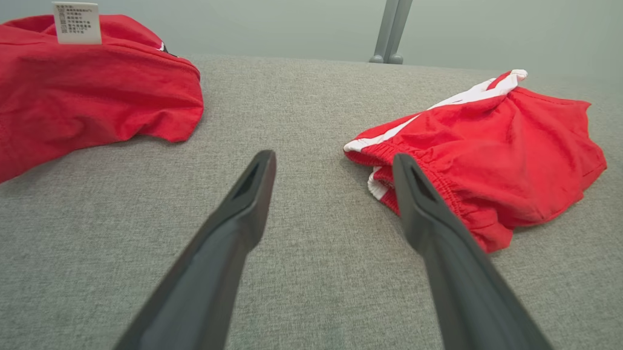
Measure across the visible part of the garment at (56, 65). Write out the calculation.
Real span ~ 10.4 cm
Endpoints: (45, 15), (77, 150)
Apparent span = sqrt((77 - 45)**2 + (150 - 15)**2) = 139 px
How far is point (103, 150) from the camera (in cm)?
22.9
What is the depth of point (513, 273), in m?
0.197
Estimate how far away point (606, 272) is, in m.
0.205
